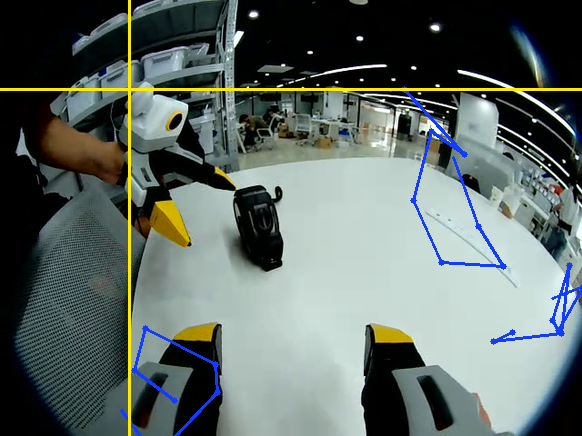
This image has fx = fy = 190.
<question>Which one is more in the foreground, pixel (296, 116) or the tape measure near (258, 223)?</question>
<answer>Pretty sure it's the tape measure near (258, 223).</answer>
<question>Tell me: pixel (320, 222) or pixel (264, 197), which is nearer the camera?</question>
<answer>I'd say pixel (264, 197).</answer>
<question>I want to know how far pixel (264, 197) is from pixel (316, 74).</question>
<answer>I'd say 6.082 m.</answer>
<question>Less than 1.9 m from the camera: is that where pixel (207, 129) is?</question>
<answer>yes</answer>
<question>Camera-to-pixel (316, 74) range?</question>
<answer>4.223 m from the camera.</answer>
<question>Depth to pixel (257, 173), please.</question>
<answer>The depth is 0.554 m.</answer>
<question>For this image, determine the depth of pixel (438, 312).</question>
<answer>That's 0.170 m.</answer>
